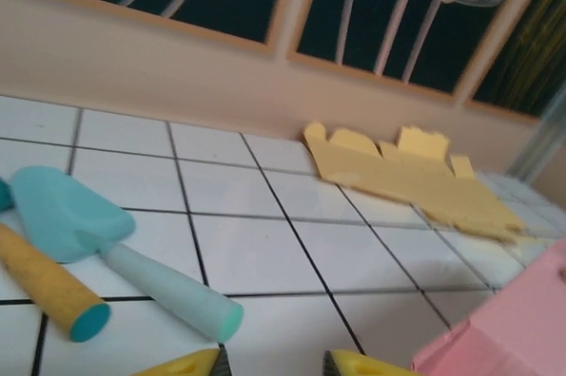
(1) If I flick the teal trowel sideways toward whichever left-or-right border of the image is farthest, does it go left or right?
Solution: right
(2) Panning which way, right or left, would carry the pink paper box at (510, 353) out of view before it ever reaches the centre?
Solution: left
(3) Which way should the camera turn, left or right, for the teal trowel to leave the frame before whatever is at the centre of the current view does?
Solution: right
